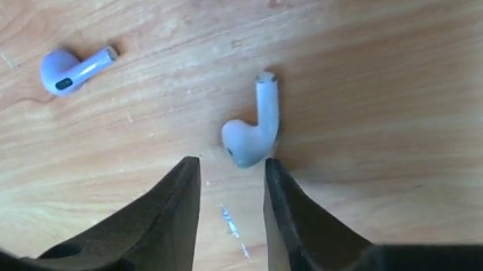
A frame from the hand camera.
How far should the hand move laterally to line up with the seated white earbud at column 247, row 143? Answer in millimetres. A rough figure will do.
Answer: Right by 5 mm.
How far should the hand move laterally to line up with the purple earbud at column 64, row 72? Answer in millimetres. A rough figure will do.
Answer: Left by 60 mm.
How far ahead of your fingertips is the seated white earbud at column 247, row 143, counting only the way the gripper faces? Answer in millimetres. A rough figure will do.
Answer: Approximately 5 mm.
